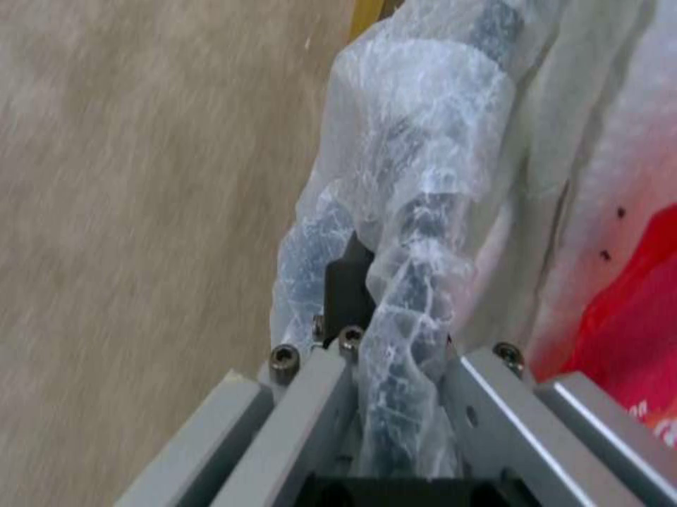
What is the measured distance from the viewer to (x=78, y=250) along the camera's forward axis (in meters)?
0.37

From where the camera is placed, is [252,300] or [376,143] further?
[252,300]

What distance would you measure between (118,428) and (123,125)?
0.25 m

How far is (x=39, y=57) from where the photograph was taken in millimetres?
395

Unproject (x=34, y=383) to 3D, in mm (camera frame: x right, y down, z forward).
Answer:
(-307, 99, 345)

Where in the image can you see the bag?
(424, 175)

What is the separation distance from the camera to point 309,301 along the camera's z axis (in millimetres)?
154

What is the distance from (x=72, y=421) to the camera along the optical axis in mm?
345

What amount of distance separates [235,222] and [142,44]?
0.683 feet

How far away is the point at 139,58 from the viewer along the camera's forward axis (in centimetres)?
41.5

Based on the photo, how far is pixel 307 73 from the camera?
1.474ft

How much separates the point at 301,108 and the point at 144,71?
191mm

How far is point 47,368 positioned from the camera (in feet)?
1.15

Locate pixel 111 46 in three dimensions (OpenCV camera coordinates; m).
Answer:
(-0.272, -0.188, 0.412)

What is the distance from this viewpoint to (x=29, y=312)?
1.158ft

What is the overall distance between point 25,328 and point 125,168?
0.16 meters

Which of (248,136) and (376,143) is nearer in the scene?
(376,143)
